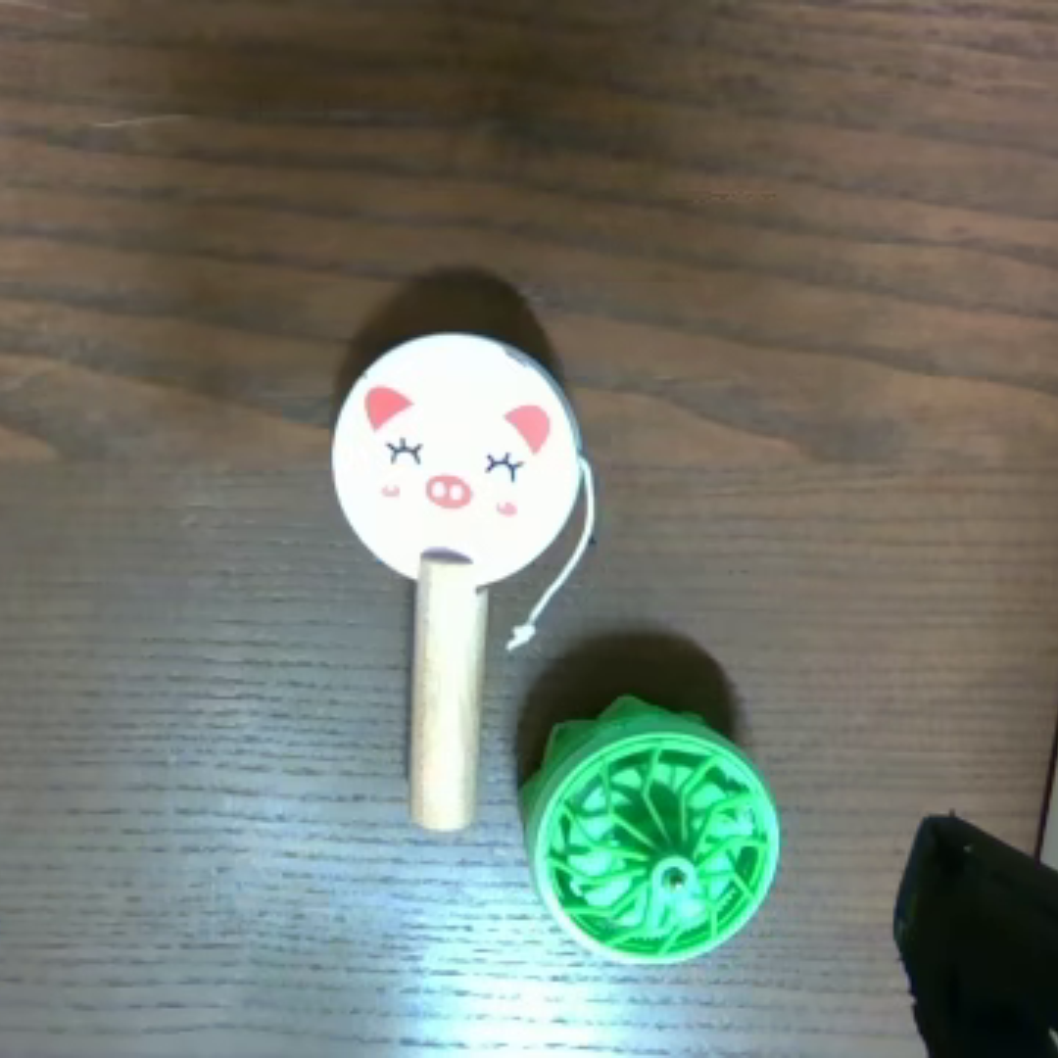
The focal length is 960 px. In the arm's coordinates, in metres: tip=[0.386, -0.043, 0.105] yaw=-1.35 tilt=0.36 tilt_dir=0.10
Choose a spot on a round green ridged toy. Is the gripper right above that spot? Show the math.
Round green ridged toy: at (648, 809)
Spot straight below the gripper: (400, 630)
Gap right in the image ≈ 0.050 m
Gap up in the image ≈ -0.031 m
Image right, in the arm's axes = (cos(yaw), sin(yaw)) = (cos(-1.35), sin(-1.35)) = (0.219, -0.976)
Image up, in the arm's axes = (-sin(yaw), cos(yaw)) = (0.976, 0.219)
Move = gap right * image right + gap up * image up = 0.050 * (0.219, -0.976) + (-0.031) * (0.976, 0.219) = (-0.019, -0.056) m
New position = tip + move = (0.386, -0.043) + (-0.019, -0.056) = (0.367, -0.099) m
Distance to move = sqrt((-0.019)^2 + (-0.056)^2) = 0.059 m
Lined up (within 0.02 m)? 0.059 >= 0.02, so no
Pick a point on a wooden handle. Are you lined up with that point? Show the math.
Wooden handle: at (454, 601)
Spot straight below the gripper: (400, 630)
Gap right in the image ≈ 0.010 m
Gap up in the image ≈ 0.010 m
Image right, in the arm's axes = (cos(yaw), sin(yaw)) = (cos(-1.35), sin(-1.35)) = (0.219, -0.976)
Image up, in the arm's axes = (-sin(yaw), cos(yaw)) = (0.976, 0.219)
Move = gap right * image right + gap up * image up = 0.010 * (0.219, -0.976) + 0.010 * (0.976, 0.219) = (0.012, -0.008) m
New position = tip + move = (0.386, -0.043) + (0.012, -0.008) = (0.398, -0.051) m
Distance to move = sqrt(0.012^2 + (-0.008)^2) = 0.014 m
Lined up (within 0.02 m)? 0.014 < 0.02, so yes
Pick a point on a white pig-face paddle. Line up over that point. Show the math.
White pig-face paddle: at (459, 465)
Spot straight below the gripper: (400, 630)
Gap right in the image ≈ 0.010 m
Gap up in the image ≈ 0.038 m
Image right, in the arm's axes = (cos(yaw), sin(yaw)) = (cos(-1.35), sin(-1.35)) = (0.219, -0.976)
Image up, in the arm's axes = (-sin(yaw), cos(yaw)) = (0.976, 0.219)
Move = gap right * image right + gap up * image up = 0.010 * (0.219, -0.976) + 0.038 * (0.976, 0.219) = (0.039, -0.001) m
New position = tip + move = (0.386, -0.043) + (0.039, -0.001) = (0.425, -0.044) m
Distance to move = sqrt(0.039^2 + (-0.001)^2) = 0.039 m
Lined up before moving (within 0.02 m)? 0.039 >= 0.02, so no
